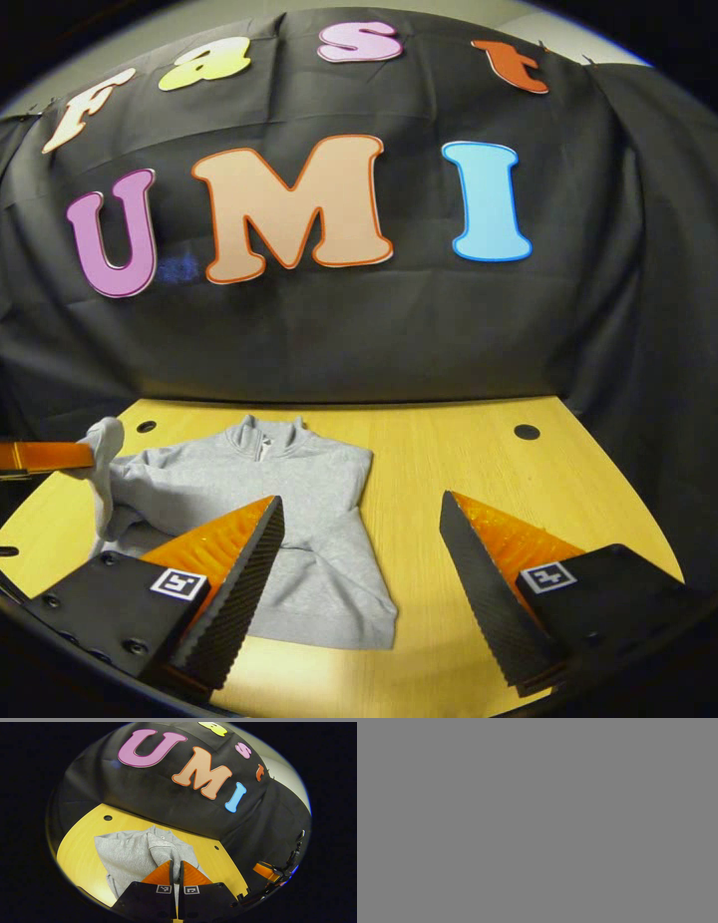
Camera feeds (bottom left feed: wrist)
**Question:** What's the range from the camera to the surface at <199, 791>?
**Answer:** 19 inches

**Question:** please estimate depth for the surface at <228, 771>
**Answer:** 16 inches

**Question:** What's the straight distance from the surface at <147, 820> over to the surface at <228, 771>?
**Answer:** 25 inches

